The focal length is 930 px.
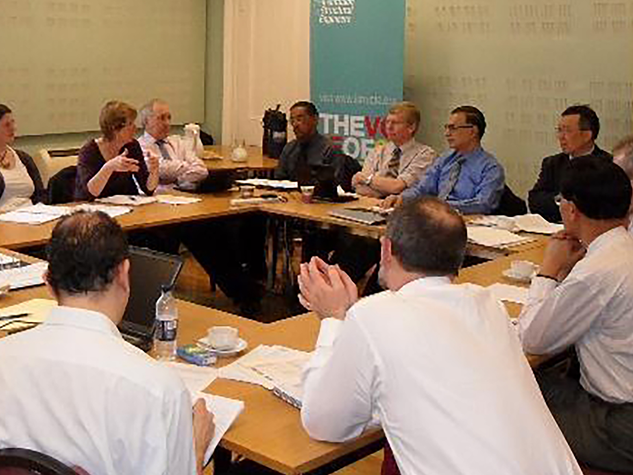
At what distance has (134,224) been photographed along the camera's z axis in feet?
15.5

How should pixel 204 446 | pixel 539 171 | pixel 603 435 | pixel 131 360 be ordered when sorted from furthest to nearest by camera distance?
1. pixel 539 171
2. pixel 603 435
3. pixel 204 446
4. pixel 131 360

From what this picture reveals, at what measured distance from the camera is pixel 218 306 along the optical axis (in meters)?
6.28

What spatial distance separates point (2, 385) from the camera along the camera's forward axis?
1751 mm

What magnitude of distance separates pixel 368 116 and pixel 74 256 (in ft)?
19.1

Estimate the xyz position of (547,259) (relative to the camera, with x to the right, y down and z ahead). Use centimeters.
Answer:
(74, 7, 314)

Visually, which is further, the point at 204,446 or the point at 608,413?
the point at 608,413

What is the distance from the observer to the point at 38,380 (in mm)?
1723

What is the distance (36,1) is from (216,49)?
6.76ft

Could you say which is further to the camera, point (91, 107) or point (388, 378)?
point (91, 107)

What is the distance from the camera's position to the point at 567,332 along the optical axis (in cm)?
276

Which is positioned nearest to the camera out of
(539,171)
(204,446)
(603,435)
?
(204,446)

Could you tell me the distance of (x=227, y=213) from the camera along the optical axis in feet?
17.3

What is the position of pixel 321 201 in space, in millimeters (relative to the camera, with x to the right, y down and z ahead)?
(23, -218, 5619)

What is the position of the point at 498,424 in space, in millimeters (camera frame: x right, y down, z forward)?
(338, 349, 1849)

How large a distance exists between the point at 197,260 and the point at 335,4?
2674mm

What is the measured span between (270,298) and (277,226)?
0.67 meters

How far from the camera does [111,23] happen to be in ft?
26.2

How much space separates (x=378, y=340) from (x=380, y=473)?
2003mm

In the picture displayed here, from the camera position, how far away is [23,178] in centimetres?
535

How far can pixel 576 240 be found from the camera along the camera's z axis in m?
3.04

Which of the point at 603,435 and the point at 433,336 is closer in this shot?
the point at 433,336

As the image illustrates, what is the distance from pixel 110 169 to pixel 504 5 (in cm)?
344
